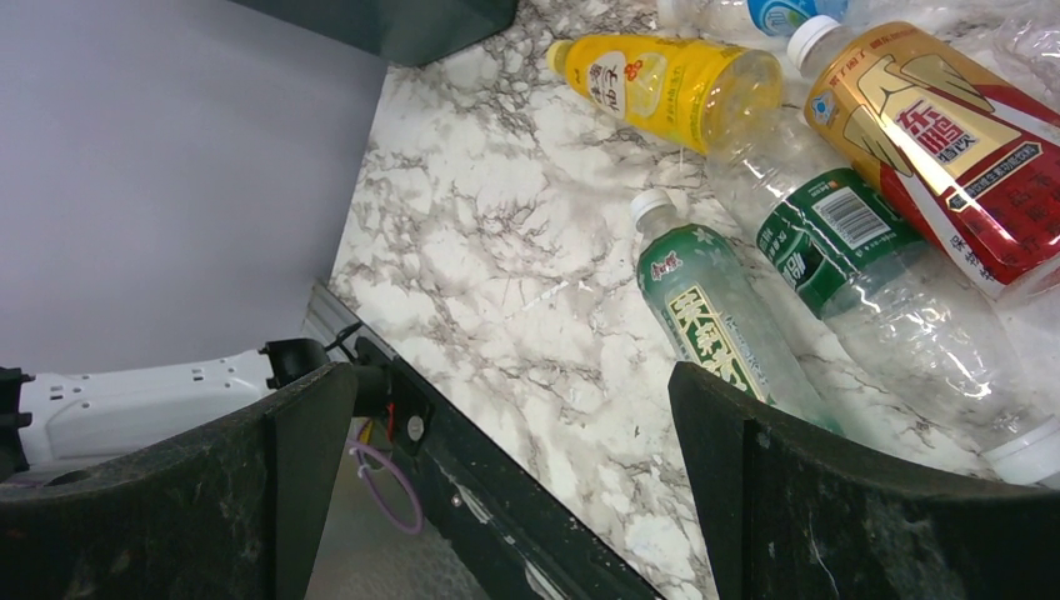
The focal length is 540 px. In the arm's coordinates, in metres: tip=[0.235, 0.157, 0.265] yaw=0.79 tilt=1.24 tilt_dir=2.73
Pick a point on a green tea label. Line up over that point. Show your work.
Green tea label: pixel (833, 230)
Spot straight below the gripper: (800, 390)
Gap right in the image ≈ 0.033 m
Gap up in the image ≈ 0.078 m
Image right, in the arm's axes = (cos(yaw), sin(yaw)) = (cos(0.79), sin(0.79)) = (0.704, 0.710)
Image up, in the arm's axes = (-sin(yaw), cos(yaw)) = (-0.710, 0.704)
Move = gap right × image right + gap up × image up = 0.033 × (0.704, 0.710) + 0.078 × (-0.710, 0.704) = (-0.032, 0.078) m
Goal = tip + move = (0.235, 0.157) + (-0.032, 0.078) = (0.203, 0.235) m
Distance to move = √((-0.032)² + 0.078²) = 0.084 m
Lined up to begin with (within 0.02 m)? 0.084 ≥ 0.02, so no
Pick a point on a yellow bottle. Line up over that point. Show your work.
Yellow bottle: pixel (679, 86)
Spot straight below the gripper: (800, 390)
Gap right in the image ≈ -0.040 m
Gap up in the image ≈ 0.188 m
Image right, in the arm's axes = (cos(yaw), sin(yaw)) = (cos(0.79), sin(0.79)) = (0.704, 0.710)
Image up, in the arm's axes = (-sin(yaw), cos(yaw)) = (-0.710, 0.704)
Move = gap right × image right + gap up × image up = -0.040 × (0.704, 0.710) + 0.188 × (-0.710, 0.704) = (-0.162, 0.104) m
Goal = tip + move = (0.235, 0.157) + (-0.162, 0.104) = (0.073, 0.261) m
Distance to move = √((-0.162)² + 0.104²) = 0.193 m
Lined up to begin with (within 0.02 m)? 0.193 ≥ 0.02, so no
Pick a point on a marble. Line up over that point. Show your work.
Marble: pixel (484, 263)
Spot straight below the gripper: (800, 390)
Gap right in the image ≈ -0.315 m
Gap up in the image ≈ 0.145 m
Image right, in the arm's axes = (cos(yaw), sin(yaw)) = (cos(0.79), sin(0.79)) = (0.704, 0.710)
Image up, in the arm's axes = (-sin(yaw), cos(yaw)) = (-0.710, 0.704)
Move = gap right × image right + gap up × image up = -0.315 × (0.704, 0.710) + 0.145 × (-0.710, 0.704) = (-0.325, -0.122) m
Goal = tip + move = (0.235, 0.157) + (-0.325, -0.122) = (-0.090, 0.035) m
Distance to move = √((-0.325)² + (-0.122)²) = 0.347 m
Lined up to begin with (within 0.02 m)? 0.347 ≥ 0.02, so no
